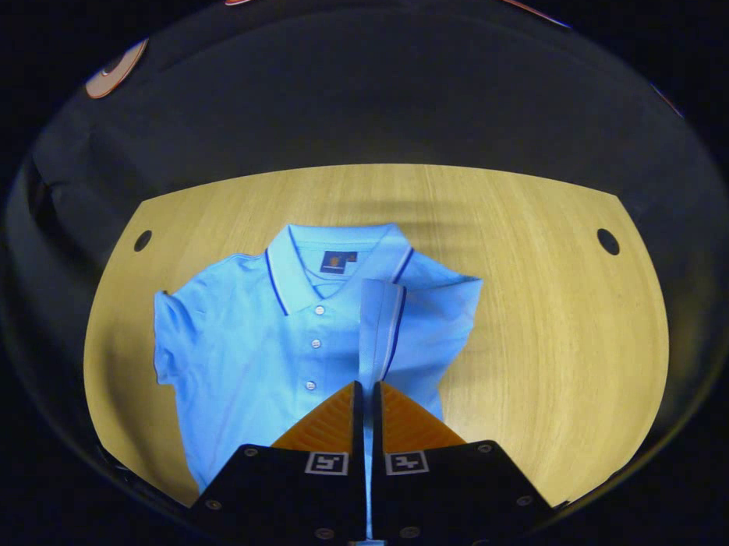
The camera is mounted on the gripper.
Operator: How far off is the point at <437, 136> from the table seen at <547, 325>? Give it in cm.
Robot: 30.9 centimetres
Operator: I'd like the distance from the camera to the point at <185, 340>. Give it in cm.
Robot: 24.3 centimetres
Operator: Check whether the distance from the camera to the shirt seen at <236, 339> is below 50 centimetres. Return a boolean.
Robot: True
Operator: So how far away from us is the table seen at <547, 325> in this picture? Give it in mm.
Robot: 219 millimetres
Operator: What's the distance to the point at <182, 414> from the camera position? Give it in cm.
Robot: 19.6 centimetres
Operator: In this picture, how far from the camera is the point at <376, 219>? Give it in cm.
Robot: 31.2 centimetres
